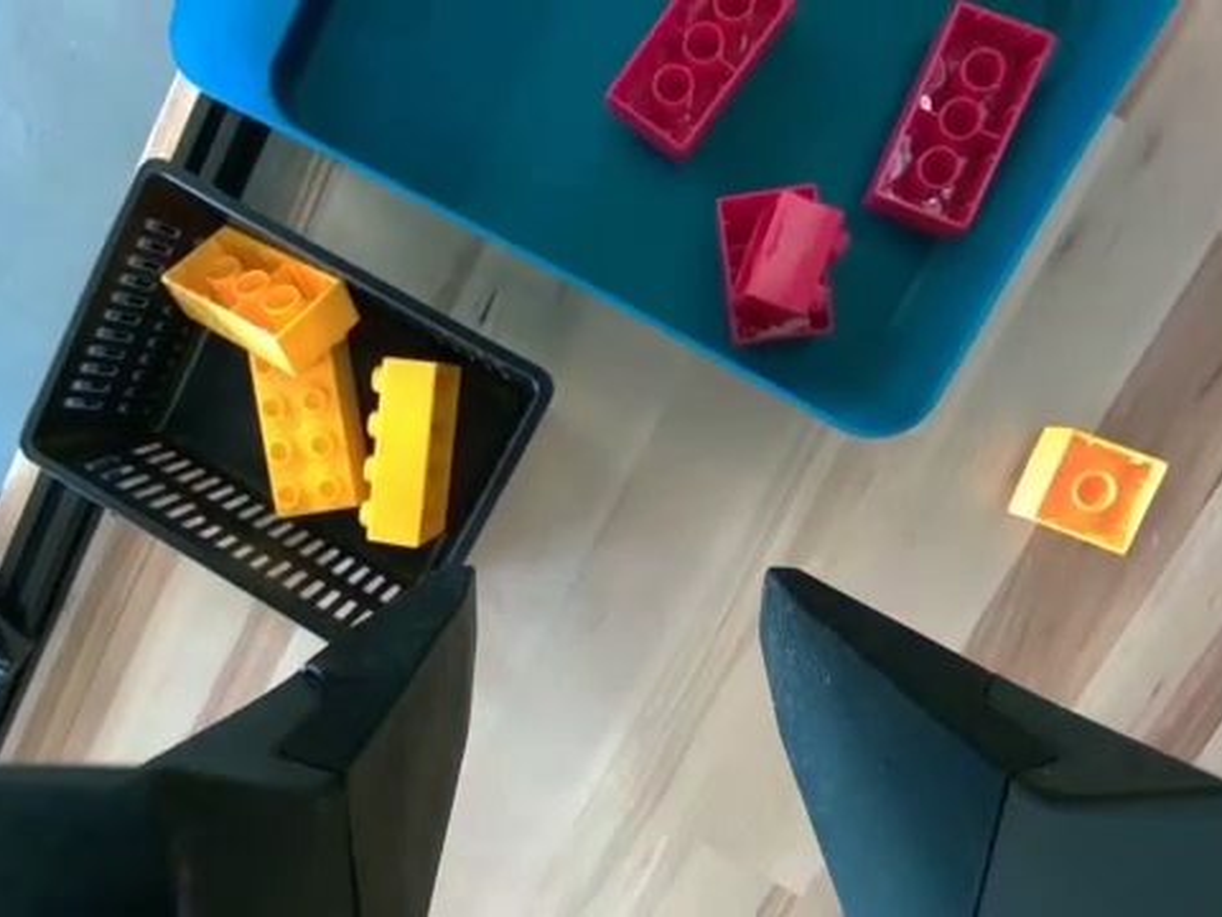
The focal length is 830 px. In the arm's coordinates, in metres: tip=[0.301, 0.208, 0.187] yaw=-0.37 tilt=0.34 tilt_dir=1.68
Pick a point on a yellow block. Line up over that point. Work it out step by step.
Yellow block: at (266, 301)
Where the gripper would land: (676, 492)
Offset right in the image ≈ -0.138 m
Offset up in the image ≈ 0.068 m
Image right, in the arm's axes = (cos(yaw), sin(yaw)) = (cos(-0.37), sin(-0.37)) = (0.932, -0.362)
Image up, in the arm's axes = (-sin(yaw), cos(yaw)) = (0.362, 0.932)
Move = offset right × image right + offset up × image up = -0.138 × (0.932, -0.362) + 0.068 × (0.362, 0.932) = (-0.104, 0.113) m
Target = tip + move = (0.301, 0.208) + (-0.104, 0.113) = (0.197, 0.321) m
Length of the move = √((-0.104)² + 0.113²) = 0.154 m
Already lined up (within 0.02 m)? 0.154 ≥ 0.02, so no
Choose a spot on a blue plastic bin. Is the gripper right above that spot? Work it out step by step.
Blue plastic bin: at (441, 90)
Where the gripper would land: (676, 492)
Offset right in the image ≈ -0.086 m
Offset up in the image ≈ 0.149 m
Image right, in the arm's axes = (cos(yaw), sin(yaw)) = (cos(-0.37), sin(-0.37)) = (0.932, -0.362)
Image up, in the arm's axes = (-sin(yaw), cos(yaw)) = (0.362, 0.932)
Move = offset right × image right + offset up × image up = -0.086 × (0.932, -0.362) + 0.149 × (0.362, 0.932) = (-0.026, 0.170) m
Target = tip + move = (0.301, 0.208) + (-0.026, 0.170) = (0.275, 0.378) m
Length of the move = √((-0.026)² + 0.170²) = 0.172 m
Lined up (within 0.02 m)? 0.172 ≥ 0.02, so no
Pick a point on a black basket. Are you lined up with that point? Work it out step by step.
Black basket: at (141, 429)
Where the gripper would land: (676, 492)
Offset right in the image ≈ -0.207 m
Offset up in the image ≈ 0.025 m
Image right, in the arm's axes = (cos(yaw), sin(yaw)) = (cos(-0.37), sin(-0.37)) = (0.932, -0.362)
Image up, in the arm's axes = (-sin(yaw), cos(yaw)) = (0.362, 0.932)
Move = offset right × image right + offset up × image up = -0.207 × (0.932, -0.362) + 0.025 × (0.362, 0.932) = (-0.184, 0.098) m
Target = tip + move = (0.301, 0.208) + (-0.184, 0.098) = (0.117, 0.306) m
Length of the move = √((-0.184)² + 0.098²) = 0.208 m
Lined up (within 0.02 m)? 0.208 ≥ 0.02, so no
